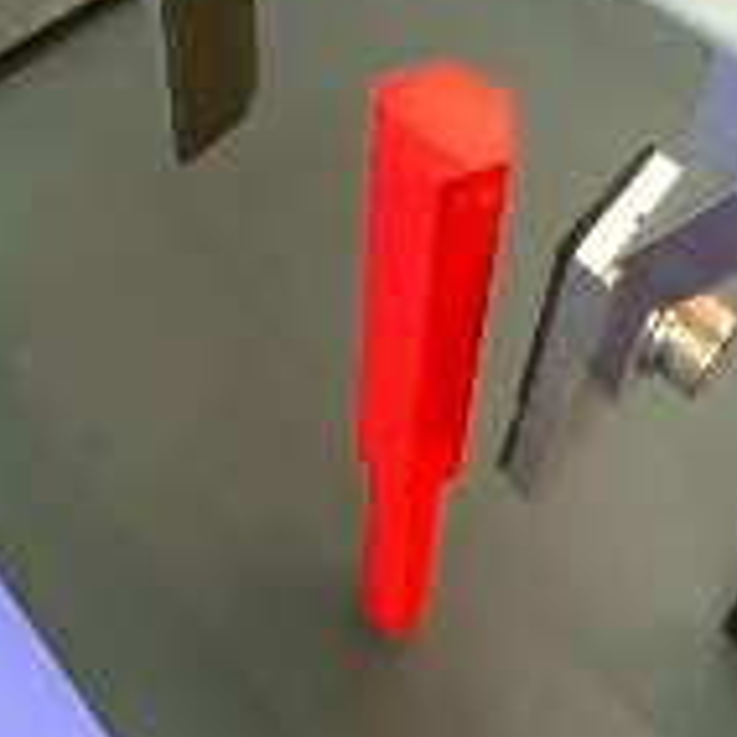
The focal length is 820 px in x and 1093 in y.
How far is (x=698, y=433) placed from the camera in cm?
22.1

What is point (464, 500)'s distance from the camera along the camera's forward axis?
0.678 feet

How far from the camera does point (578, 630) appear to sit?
0.621 feet

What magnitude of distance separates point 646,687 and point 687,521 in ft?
0.13

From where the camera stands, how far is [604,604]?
0.19 meters

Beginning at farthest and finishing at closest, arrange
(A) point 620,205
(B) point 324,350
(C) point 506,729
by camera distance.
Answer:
(B) point 324,350
(C) point 506,729
(A) point 620,205

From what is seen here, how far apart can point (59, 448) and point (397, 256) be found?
0.12m

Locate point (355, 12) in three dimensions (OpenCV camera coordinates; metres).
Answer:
(-0.006, -0.104, 0.325)

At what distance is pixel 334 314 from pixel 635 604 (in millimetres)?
101

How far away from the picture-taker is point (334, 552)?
19.7cm

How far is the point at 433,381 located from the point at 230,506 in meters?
0.09

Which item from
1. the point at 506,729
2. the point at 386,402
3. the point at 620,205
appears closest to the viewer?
the point at 620,205

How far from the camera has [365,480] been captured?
20.8cm

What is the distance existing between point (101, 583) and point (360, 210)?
0.404 ft

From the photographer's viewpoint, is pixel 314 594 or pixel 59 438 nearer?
pixel 314 594

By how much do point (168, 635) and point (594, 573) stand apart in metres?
0.10

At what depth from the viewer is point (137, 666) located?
178 millimetres

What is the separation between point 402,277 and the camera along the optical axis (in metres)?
0.12

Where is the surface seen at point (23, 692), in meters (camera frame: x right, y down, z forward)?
(-0.053, 0.037, 0.118)

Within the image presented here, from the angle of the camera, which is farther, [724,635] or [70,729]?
[724,635]

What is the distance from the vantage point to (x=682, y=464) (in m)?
0.22

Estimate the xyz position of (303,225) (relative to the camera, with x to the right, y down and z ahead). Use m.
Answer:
(-0.021, -0.033, 0.258)

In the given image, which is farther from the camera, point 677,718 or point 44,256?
point 44,256
